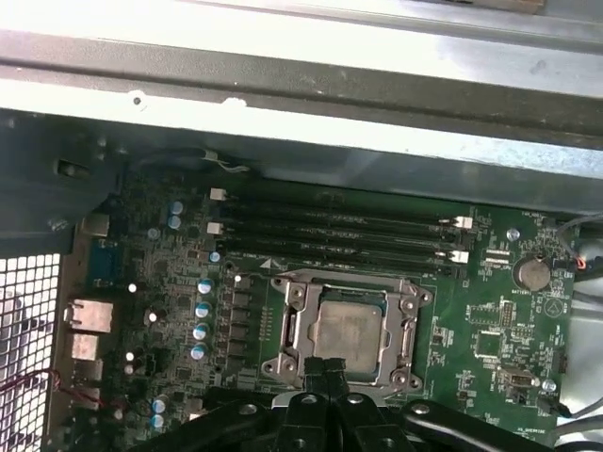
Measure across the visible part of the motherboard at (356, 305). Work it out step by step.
True size ≈ 28.4 cm
Edges: (113, 310), (570, 301)
Apparent size = sqrt((570 - 113)^2 + (310 - 301)^2) = 457 px
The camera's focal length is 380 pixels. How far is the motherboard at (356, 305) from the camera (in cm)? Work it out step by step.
Distance from the camera = focal length * true size / apparent size = 380 * 28.4 / 457 = 23.6 cm
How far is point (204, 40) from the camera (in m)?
0.257
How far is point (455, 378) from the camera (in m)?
0.238
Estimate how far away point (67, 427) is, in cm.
21.1
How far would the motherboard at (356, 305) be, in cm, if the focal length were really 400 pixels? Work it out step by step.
Distance from the camera = focal length * true size / apparent size = 400 * 28.4 / 457 = 24.9 cm
